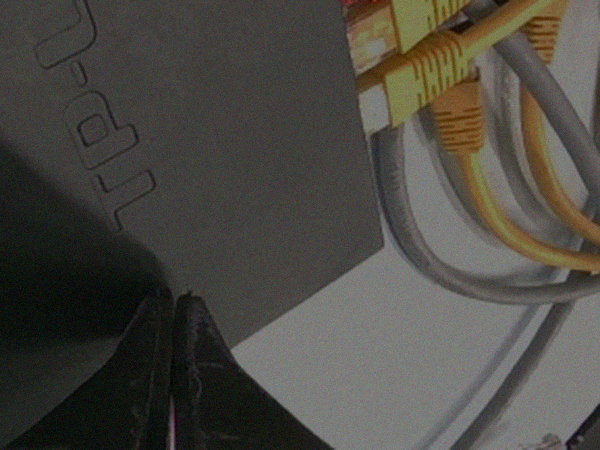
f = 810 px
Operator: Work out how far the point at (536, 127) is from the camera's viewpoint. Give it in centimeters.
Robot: 23 cm
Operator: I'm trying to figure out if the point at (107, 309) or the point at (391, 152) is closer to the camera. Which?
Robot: the point at (107, 309)
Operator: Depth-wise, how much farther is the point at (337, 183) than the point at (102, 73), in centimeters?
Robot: 4 cm
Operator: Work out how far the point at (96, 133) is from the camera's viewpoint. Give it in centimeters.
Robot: 12 cm
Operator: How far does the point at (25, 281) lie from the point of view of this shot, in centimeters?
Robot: 13 cm
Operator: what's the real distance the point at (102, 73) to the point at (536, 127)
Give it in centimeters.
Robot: 15 cm
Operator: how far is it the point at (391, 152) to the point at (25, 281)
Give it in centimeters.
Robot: 11 cm
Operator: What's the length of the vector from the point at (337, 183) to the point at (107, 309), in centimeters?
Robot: 5 cm
